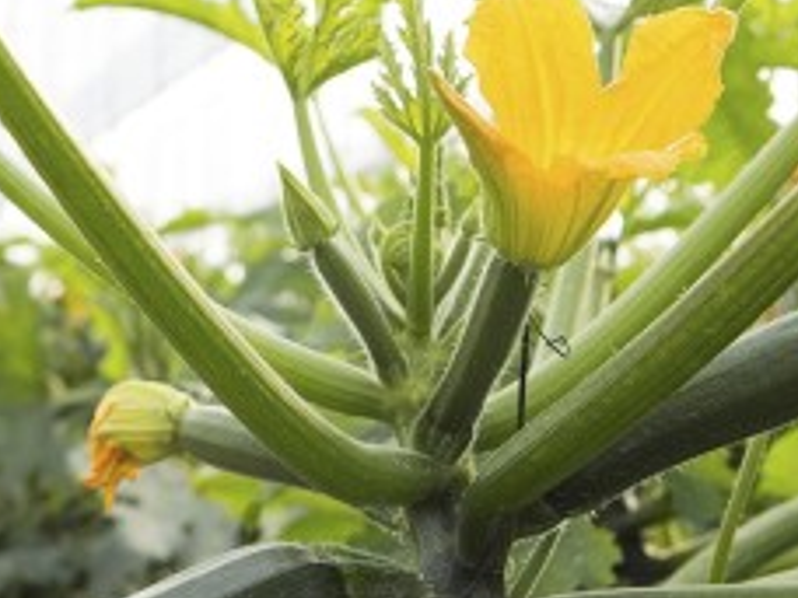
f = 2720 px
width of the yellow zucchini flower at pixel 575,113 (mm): 73
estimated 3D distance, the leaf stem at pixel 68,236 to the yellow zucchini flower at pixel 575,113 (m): 0.15
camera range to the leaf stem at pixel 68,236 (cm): 77
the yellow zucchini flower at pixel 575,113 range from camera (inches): 27
